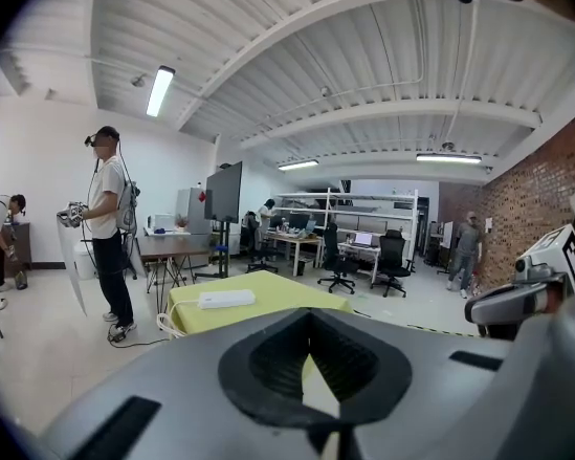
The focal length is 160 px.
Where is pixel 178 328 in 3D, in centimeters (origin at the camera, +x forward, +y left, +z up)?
(56.5, 49.0, -42.4)

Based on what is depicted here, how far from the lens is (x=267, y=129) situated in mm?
3062

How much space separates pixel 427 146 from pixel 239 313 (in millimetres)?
3988

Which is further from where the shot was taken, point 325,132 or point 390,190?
point 390,190

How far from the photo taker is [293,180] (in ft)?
16.604

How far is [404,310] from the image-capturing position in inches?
69.73

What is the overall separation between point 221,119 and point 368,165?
351.5cm

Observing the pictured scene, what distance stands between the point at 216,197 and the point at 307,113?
2036 mm

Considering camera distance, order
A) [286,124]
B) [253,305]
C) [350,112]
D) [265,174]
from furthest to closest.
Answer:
[265,174] > [286,124] > [350,112] > [253,305]

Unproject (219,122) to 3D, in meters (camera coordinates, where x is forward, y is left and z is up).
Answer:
(2.828, 1.439, 2.206)

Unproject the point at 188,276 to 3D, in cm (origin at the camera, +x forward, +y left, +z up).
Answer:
(249.8, 173.9, -78.0)

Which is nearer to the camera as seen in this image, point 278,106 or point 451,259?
point 278,106

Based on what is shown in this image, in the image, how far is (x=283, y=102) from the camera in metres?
2.141

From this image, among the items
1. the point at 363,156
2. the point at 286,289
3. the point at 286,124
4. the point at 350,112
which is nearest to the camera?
the point at 286,289

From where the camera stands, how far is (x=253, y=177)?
431.5 centimetres

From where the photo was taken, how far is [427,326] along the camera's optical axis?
4.379 feet

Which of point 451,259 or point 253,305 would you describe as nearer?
point 253,305

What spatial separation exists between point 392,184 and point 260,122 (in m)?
4.809

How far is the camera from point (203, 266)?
3061mm

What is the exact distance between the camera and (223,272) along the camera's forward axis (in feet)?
8.033

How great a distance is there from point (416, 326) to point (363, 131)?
3324 mm

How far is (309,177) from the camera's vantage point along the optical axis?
4624 millimetres

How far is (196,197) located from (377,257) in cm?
354.6
